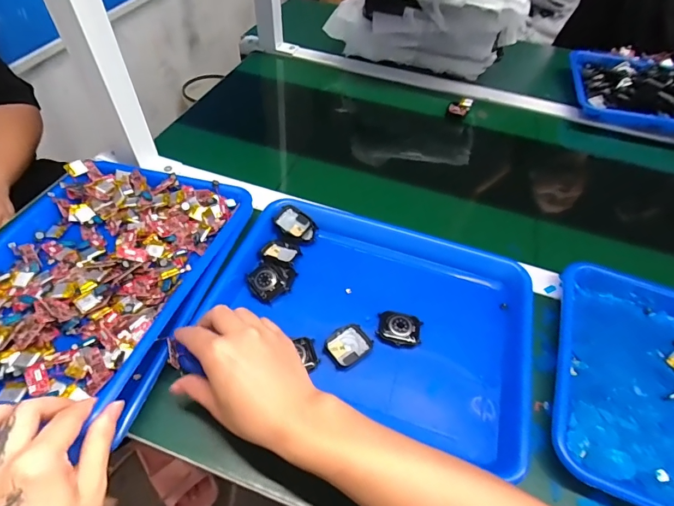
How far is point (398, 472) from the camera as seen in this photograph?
26.5 cm

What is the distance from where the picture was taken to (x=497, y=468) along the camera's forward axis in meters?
0.347

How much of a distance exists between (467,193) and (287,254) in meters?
0.831

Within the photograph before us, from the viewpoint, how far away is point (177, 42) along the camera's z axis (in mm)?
1438

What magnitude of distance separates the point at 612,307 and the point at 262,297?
0.403 m

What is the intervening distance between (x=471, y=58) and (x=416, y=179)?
1.766ft

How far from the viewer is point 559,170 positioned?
1.194 metres

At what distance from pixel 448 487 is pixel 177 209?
406 millimetres

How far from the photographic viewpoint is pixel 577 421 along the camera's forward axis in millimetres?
376

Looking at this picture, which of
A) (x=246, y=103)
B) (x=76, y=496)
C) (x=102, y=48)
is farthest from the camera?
(x=246, y=103)

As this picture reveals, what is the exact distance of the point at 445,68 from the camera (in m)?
0.756

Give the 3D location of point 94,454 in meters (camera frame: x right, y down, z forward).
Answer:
(-0.170, 0.140, 0.274)

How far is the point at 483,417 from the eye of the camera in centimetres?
38.0

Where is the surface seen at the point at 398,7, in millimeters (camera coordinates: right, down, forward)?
(107, -429, 691)

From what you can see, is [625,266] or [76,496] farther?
[625,266]

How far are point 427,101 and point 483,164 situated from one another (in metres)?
0.414

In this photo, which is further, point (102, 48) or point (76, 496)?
point (102, 48)

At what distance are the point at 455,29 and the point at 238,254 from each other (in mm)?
552

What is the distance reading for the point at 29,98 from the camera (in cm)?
68.8

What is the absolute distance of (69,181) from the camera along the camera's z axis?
1.623ft

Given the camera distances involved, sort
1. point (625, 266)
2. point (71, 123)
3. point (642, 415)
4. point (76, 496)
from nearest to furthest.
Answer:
1. point (76, 496)
2. point (642, 415)
3. point (625, 266)
4. point (71, 123)

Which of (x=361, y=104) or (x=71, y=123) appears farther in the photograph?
(x=71, y=123)

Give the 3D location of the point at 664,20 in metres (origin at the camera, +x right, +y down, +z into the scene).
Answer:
(0.685, -0.486, 0.832)
